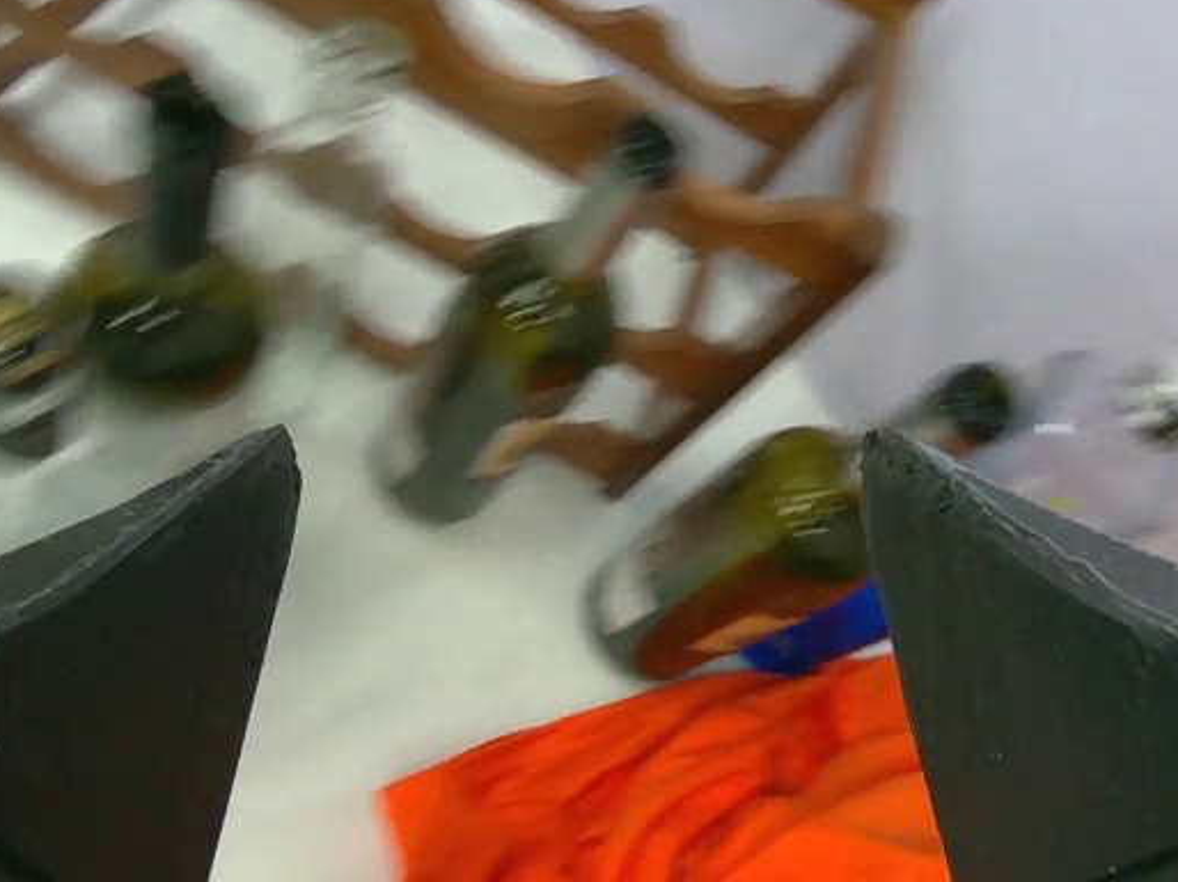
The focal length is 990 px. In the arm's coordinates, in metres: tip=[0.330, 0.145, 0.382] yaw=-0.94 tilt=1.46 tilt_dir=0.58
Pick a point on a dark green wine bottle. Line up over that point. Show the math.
Dark green wine bottle: pixel (175, 303)
Where the gripper would land: (255, 784)
Offset right in the picture: about -0.070 m
Offset up in the picture: about 0.114 m
Picture right, in the arm's axes = (cos(yaw), sin(yaw)) = (cos(-0.94), sin(-0.94)) = (0.590, -0.808)
Picture up, in the arm's axes = (-sin(yaw), cos(yaw)) = (0.808, 0.590)
Move = offset right * picture right + offset up * picture up = -0.070 * (0.590, -0.808) + 0.114 * (0.808, 0.590) = (0.051, 0.124) m
New position = tip + move = (0.330, 0.145) + (0.051, 0.124) = (0.381, 0.269) m
Length of the move = sqrt(0.051^2 + 0.124^2) = 0.134 m
Lined up before the move (within 0.02 m)? 0.134 >= 0.02, so no
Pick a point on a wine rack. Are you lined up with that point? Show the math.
Wine rack: pixel (817, 239)
Where the gripper would land: (255, 784)
Offset right in the picture: about 0.155 m
Offset up in the picture: about 0.175 m
Picture right, in the arm's axes = (cos(yaw), sin(yaw)) = (cos(-0.94), sin(-0.94)) = (0.590, -0.808)
Picture up, in the arm's axes = (-sin(yaw), cos(yaw)) = (0.808, 0.590)
Move = offset right * picture right + offset up * picture up = 0.155 * (0.590, -0.808) + 0.175 * (0.808, 0.590) = (0.233, -0.022) m
New position = tip + move = (0.330, 0.145) + (0.233, -0.022) = (0.563, 0.123) m
Length of the move = sqrt(0.233^2 + (-0.022)^2) = 0.234 m
Lined up (within 0.02 m)? 0.234 >= 0.02, so no
